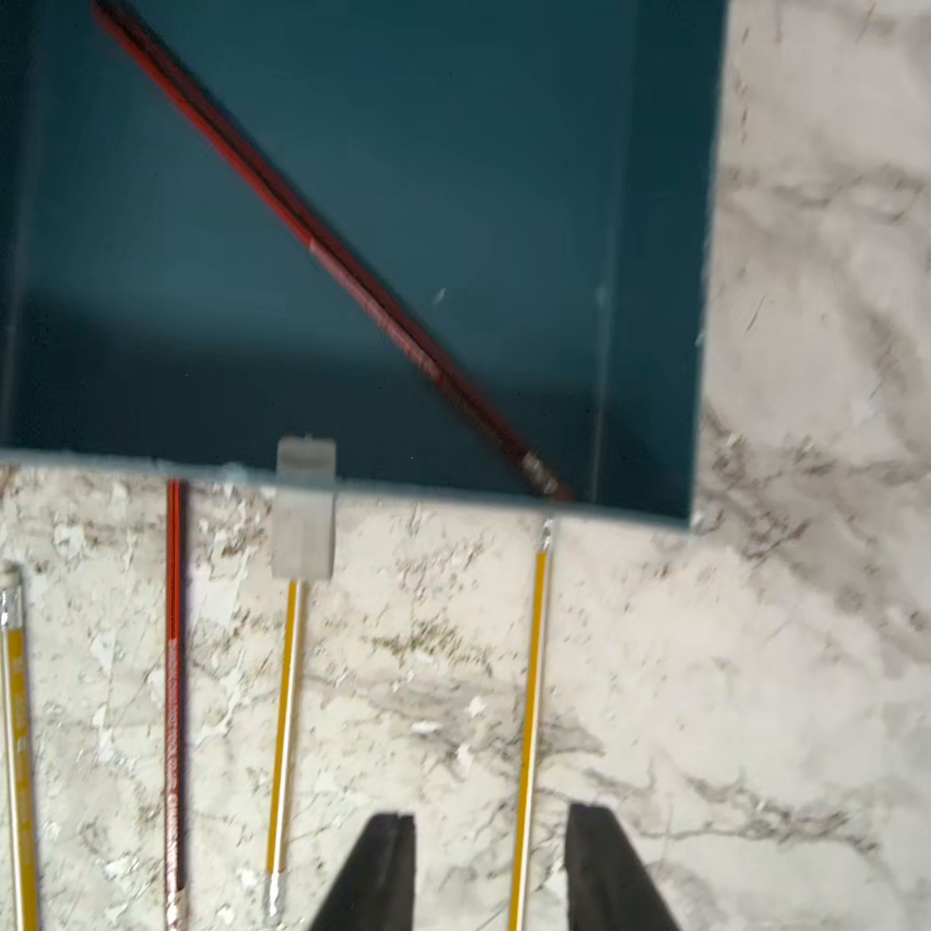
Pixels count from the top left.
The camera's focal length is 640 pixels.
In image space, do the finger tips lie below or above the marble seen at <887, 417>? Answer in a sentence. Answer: In the picture, the finger tips are below the marble seen at <887, 417>.
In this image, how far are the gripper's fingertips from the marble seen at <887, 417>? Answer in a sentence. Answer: The separation between the fingertips and the marble seen at <887, 417> measures 309 millimeters.
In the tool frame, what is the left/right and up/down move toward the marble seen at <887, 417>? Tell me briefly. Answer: It's 201 millimeters to the right and 22 millimeters down.
